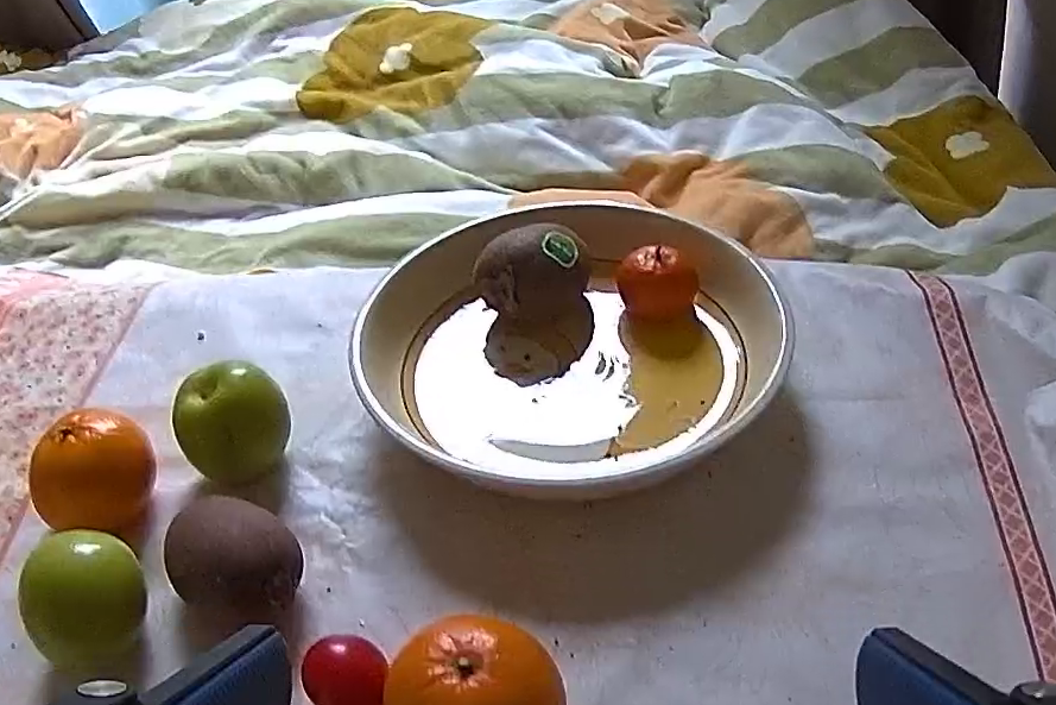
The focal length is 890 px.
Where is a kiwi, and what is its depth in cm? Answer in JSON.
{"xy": [533, 275], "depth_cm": 41.1}
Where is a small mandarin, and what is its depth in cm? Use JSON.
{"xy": [658, 281], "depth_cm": 41.7}
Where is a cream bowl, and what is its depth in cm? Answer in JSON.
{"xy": [757, 397], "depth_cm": 35.1}
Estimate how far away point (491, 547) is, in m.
0.35
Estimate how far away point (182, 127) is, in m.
1.02
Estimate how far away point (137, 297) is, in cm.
49.5
